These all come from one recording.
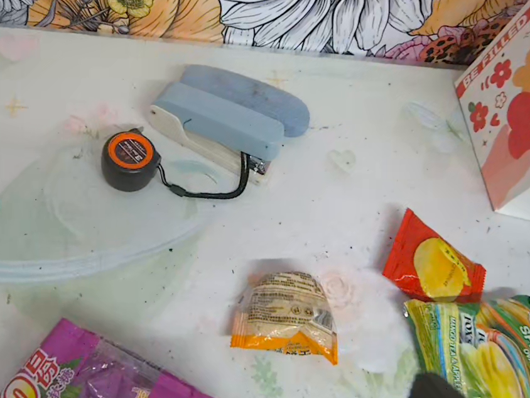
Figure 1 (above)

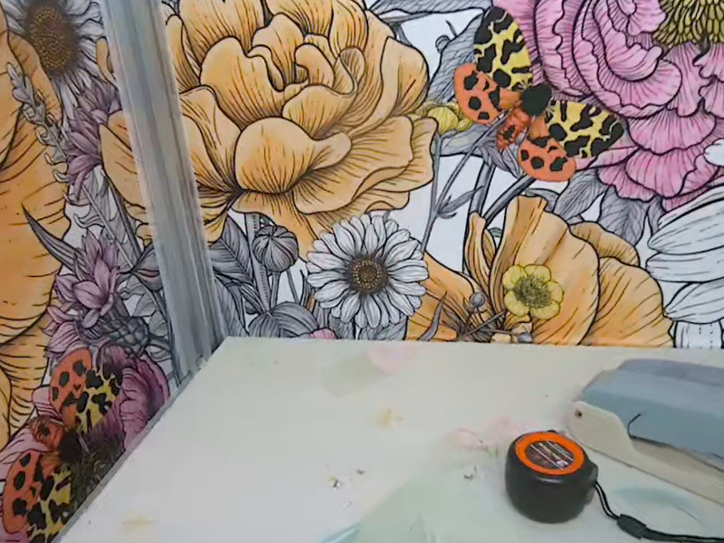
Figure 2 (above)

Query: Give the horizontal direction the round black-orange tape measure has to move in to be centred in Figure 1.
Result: Right
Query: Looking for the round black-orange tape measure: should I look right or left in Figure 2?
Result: Right
